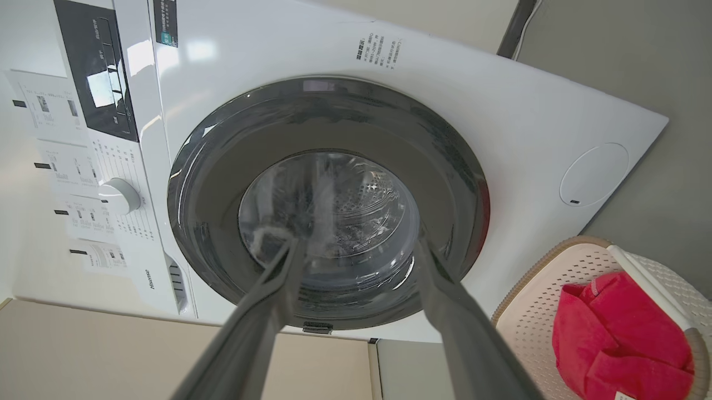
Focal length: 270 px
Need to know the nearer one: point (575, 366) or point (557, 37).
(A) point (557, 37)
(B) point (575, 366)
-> (B)
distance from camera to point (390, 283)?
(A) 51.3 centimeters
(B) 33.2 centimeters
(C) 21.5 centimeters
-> (A)
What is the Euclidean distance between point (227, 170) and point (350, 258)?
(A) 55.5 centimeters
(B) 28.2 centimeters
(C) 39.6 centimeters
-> (B)
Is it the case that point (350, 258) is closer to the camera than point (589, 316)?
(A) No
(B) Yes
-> (A)
